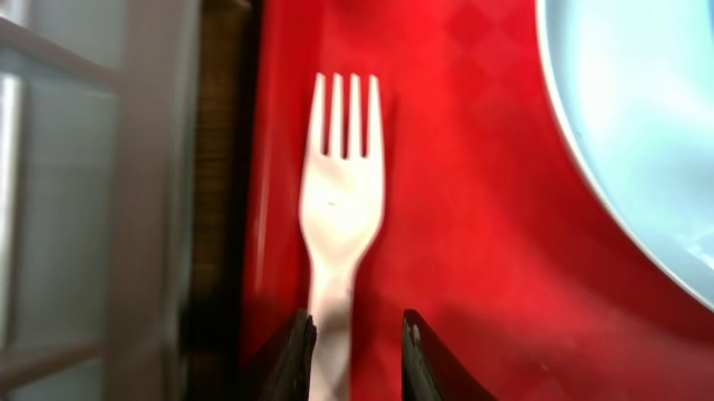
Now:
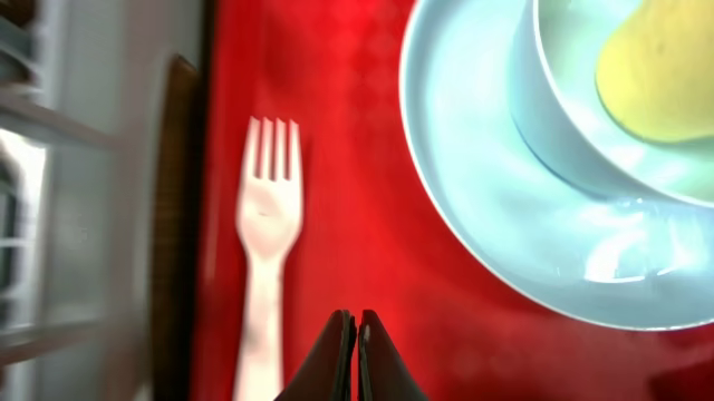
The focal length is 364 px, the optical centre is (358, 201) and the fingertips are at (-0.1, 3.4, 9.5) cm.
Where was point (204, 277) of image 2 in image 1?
[254, 283]
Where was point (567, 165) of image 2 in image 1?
out of view
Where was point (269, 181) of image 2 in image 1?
[340, 159]
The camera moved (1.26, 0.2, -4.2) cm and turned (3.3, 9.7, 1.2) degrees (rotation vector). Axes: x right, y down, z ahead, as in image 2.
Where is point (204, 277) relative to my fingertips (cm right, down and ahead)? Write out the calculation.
Same point in image 1: (254, 283)
Lens distortion: small
Without the rotation = (254, 283) rotated by (-3.3, -9.7, -1.2) degrees = (183, 315)
Shift in y = 315 - 277 = 38 px
Pixels from centre = 315 - 201 = 114 px
Depth = (focal length * move down - pixels from centre * move ahead) / shift = (364 * 0.2 - 114 * (-4.2)) / 38 = (72.8 - (-478.8)) / 38 = 551.6 / 38 = 14.5 cm
Right of the camera = (x - centre x) * depth / focal length = (204 - 358) * 14.5 / 364 = -6.1 cm
Down from the camera = (y - centre y) * depth / focal length = (277 - 201) * 14.5 / 364 = 3.0 cm
From the fingertips = (right, down, depth) - fingertips = (-6.1, 3.0, 14.5) - (-0.1, 3.4, 9.5) = (-6.0, -0.4, 5.0) cm
If I closed now, would that point be between the fingertips? no
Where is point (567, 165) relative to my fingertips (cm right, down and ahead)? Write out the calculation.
Same point in image 1: out of view, so can't triangulate
Depth by eye ~ 14.5 cm
Right of the camera = (x - centre x) * depth / focal length = (567 - 358) * 14.5 / 364 = 8.3 cm
Down from the camera = (y - centre y) * depth / focal length = (165 - 201) * 14.5 / 364 = -1.4 cm
From the fingertips = (right, down, depth) - fingertips = (8.3, -1.4, 14.5) - (-0.1, 3.4, 9.5) = (8.4, -4.8, 5.0) cm
If I closed now, would that point be between the fingertips? no
